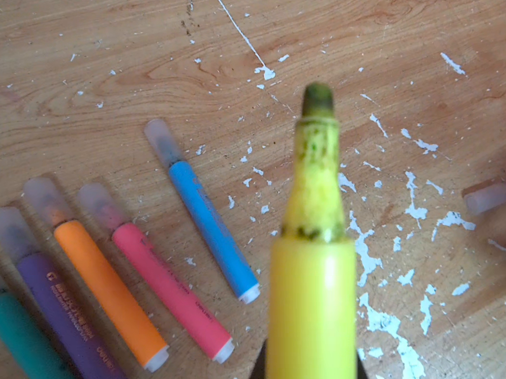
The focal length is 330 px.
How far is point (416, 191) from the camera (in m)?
0.26
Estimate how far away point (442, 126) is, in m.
0.28
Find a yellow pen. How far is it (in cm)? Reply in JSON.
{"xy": [311, 315], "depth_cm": 5.0}
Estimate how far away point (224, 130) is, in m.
0.25
